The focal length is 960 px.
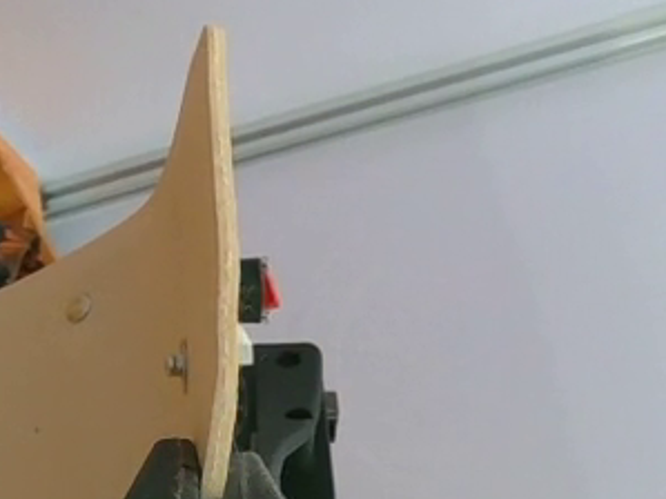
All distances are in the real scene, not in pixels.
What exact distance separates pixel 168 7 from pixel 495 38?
13.07 inches

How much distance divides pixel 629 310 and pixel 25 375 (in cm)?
78.5

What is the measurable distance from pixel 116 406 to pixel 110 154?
2.697 feet

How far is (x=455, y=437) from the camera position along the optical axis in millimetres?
871

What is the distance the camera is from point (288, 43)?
0.87m

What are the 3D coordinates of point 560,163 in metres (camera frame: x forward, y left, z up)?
(0.949, -0.210, 0.078)

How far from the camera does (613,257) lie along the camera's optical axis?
912 mm

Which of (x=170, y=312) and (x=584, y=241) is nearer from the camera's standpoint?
(x=170, y=312)

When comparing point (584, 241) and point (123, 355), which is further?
point (584, 241)

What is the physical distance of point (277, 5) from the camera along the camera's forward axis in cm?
81.3

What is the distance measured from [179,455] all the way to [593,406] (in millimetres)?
785

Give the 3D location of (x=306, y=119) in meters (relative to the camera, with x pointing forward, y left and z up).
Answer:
(0.968, 0.030, 0.126)

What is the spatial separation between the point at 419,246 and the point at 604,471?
263 mm

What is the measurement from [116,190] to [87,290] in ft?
2.70

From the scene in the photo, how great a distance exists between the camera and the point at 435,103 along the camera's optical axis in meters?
0.97

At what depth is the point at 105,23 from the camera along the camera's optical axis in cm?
76.9

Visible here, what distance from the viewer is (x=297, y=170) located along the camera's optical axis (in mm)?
978

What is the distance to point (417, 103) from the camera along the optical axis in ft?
3.19

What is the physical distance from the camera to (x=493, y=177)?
0.95m

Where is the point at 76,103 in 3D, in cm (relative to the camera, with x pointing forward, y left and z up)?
(86.2, 23.2, 13.1)
